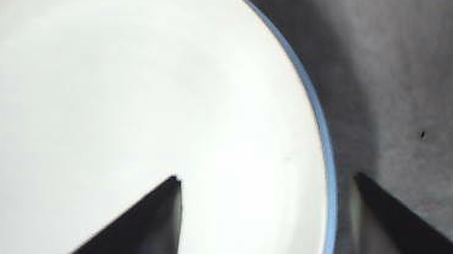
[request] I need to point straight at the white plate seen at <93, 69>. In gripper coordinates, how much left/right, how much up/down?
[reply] 3.1 in left and 0.9 in down
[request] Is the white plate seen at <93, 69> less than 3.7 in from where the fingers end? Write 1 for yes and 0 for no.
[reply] 0
